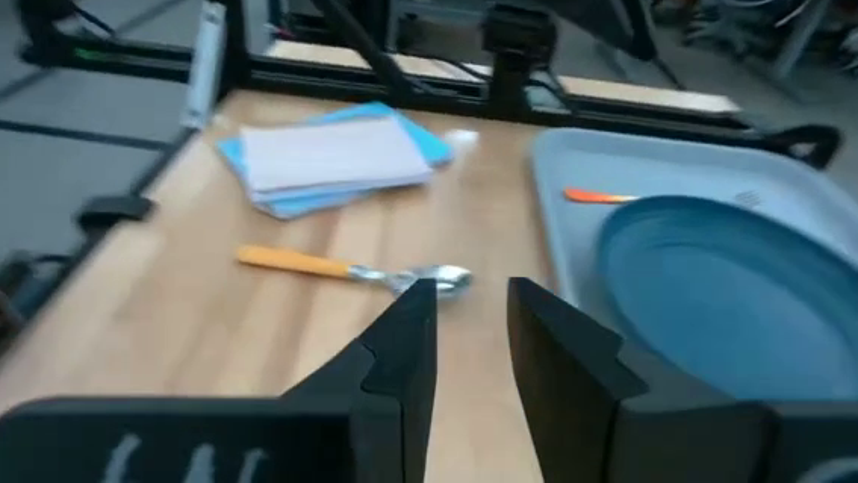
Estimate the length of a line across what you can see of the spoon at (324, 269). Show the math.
Actual size ≈ 18.3 cm
Opposite edges: (237, 261), (469, 284)
Size in pixels = √((469 − 237)² + (284 − 261)²) = 233 px
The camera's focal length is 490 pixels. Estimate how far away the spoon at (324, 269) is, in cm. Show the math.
Distance from the camera = focal length × actual size / size in pixels = 490 × 18.3 / 233 = 38.5 cm
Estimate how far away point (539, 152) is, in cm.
53.8
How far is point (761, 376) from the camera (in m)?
0.355
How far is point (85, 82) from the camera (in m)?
2.305
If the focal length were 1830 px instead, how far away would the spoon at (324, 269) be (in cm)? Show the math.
Distance from the camera = focal length × actual size / size in pixels = 1830 × 18.3 / 233 = 143.7 cm
